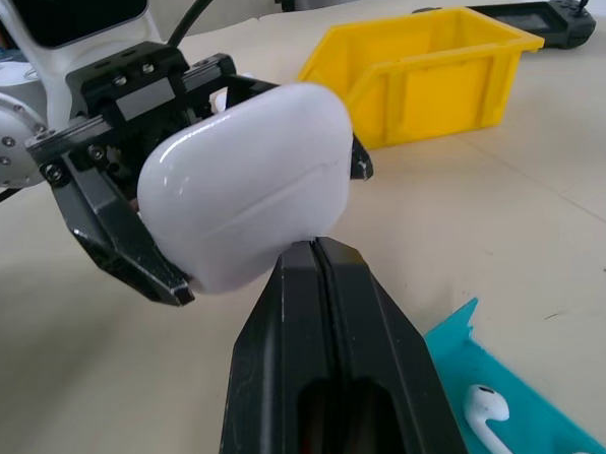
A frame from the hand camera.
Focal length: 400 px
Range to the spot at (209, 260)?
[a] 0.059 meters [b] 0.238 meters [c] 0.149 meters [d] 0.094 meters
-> d
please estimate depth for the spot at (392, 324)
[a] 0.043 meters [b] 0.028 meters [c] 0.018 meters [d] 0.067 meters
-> d
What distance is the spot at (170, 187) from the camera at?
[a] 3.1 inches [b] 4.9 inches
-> a
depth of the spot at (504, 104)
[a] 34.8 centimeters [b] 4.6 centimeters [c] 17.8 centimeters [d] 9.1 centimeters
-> a
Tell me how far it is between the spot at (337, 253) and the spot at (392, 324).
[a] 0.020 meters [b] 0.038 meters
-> a
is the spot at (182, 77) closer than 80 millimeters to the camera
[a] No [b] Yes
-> a
